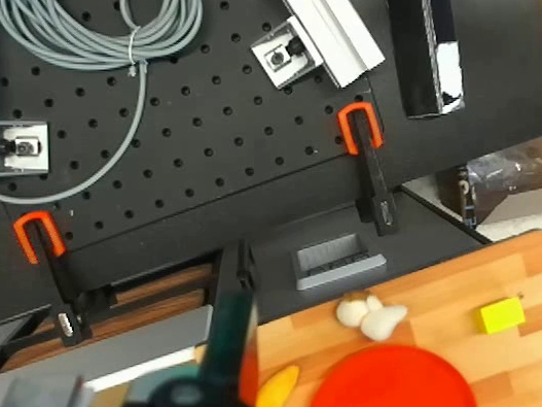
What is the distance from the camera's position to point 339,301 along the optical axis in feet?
2.405

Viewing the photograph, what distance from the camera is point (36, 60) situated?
562 mm

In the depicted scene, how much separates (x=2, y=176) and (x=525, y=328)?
19.76 inches

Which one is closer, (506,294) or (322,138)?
(322,138)

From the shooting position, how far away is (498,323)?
0.705 m

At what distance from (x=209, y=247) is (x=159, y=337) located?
301 millimetres

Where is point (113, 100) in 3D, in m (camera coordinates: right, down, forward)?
(-0.113, -0.075, 0.565)

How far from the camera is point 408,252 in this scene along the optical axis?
791 mm

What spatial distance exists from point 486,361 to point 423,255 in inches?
4.94

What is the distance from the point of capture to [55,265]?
579 mm

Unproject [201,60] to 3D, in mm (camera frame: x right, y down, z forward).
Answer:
(-50, -104, 558)

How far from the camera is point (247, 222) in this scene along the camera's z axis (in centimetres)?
58.2

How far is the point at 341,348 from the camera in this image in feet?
2.526

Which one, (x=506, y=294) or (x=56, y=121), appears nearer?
(x=56, y=121)

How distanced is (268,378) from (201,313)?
0.470 feet

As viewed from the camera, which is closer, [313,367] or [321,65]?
[321,65]

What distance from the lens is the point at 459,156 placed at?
0.575 m

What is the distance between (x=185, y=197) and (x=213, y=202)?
0.021m

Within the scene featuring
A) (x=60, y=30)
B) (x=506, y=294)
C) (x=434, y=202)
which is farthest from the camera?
(x=434, y=202)

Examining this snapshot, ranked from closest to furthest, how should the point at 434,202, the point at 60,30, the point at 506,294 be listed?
the point at 60,30, the point at 506,294, the point at 434,202

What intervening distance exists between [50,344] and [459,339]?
0.557 meters

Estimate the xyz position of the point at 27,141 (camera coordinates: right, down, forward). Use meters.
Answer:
(-0.176, -0.044, 0.568)

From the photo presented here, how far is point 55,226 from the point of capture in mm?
581
